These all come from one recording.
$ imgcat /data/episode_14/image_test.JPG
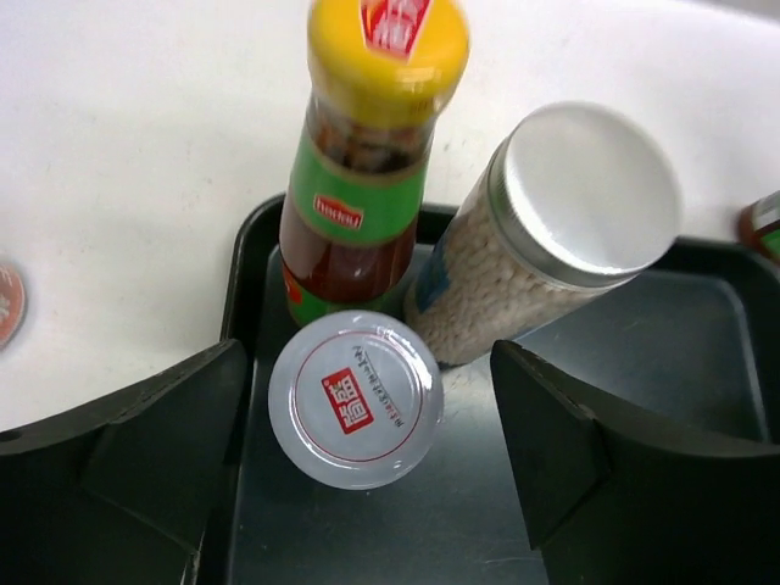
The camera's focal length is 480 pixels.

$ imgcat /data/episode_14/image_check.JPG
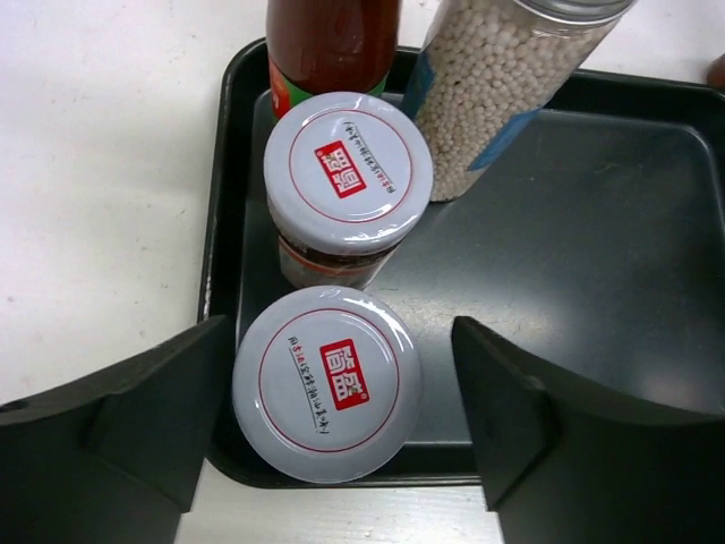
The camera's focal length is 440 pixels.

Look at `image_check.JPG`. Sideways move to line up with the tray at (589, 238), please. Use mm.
For the tray at (589, 238): 151 mm to the right.

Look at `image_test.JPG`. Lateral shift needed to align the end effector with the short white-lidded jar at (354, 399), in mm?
Best guess: 4 mm to the left.

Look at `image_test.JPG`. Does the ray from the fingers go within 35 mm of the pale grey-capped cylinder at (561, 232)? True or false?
false

